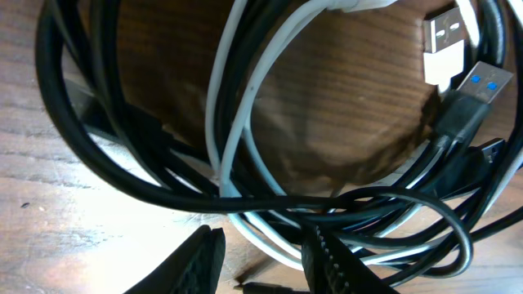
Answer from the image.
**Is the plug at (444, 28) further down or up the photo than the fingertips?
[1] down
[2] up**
2

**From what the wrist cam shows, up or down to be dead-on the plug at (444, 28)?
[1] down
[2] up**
2

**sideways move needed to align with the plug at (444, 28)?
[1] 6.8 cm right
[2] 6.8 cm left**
1

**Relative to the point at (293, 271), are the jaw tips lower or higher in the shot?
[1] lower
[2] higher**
2

